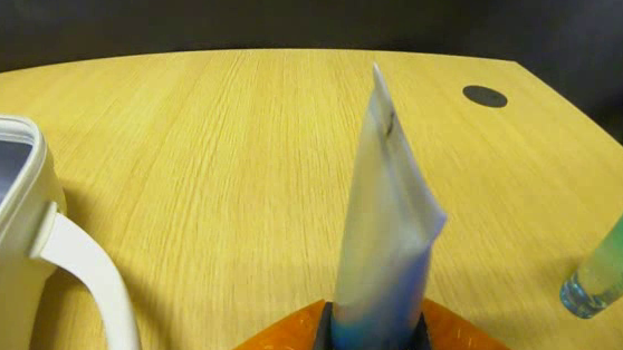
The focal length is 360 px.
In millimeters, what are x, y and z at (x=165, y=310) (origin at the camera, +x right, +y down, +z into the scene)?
(-76, 76, 156)

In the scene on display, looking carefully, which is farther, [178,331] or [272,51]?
[272,51]

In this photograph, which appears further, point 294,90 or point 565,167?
point 294,90

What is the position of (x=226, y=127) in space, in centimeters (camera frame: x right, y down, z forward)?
(-7.2, -4.3, 28.5)

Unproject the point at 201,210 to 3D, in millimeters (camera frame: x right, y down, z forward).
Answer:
(-69, 25, 212)

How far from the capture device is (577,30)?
0.39 metres

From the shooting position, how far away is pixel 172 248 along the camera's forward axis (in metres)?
0.19

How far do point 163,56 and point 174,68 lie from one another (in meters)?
0.06

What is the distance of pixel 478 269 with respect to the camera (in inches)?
6.93

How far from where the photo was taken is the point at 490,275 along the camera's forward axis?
172 mm

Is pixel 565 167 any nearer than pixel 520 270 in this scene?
No

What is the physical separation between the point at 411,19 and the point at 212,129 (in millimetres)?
302

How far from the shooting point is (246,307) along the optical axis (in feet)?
0.53

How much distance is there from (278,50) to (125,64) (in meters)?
0.20

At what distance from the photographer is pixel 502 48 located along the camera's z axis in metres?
0.43

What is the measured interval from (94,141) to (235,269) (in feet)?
0.64

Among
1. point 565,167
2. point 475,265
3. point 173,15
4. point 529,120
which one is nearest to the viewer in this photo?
point 475,265

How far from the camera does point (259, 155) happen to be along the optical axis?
10.13 inches

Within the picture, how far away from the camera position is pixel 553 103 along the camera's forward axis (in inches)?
13.52

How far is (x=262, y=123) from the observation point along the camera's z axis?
29.2 centimetres

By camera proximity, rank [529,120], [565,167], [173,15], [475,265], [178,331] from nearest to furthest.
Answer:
[178,331] → [475,265] → [565,167] → [529,120] → [173,15]

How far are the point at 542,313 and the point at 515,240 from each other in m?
0.06

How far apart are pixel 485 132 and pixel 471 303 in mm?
192
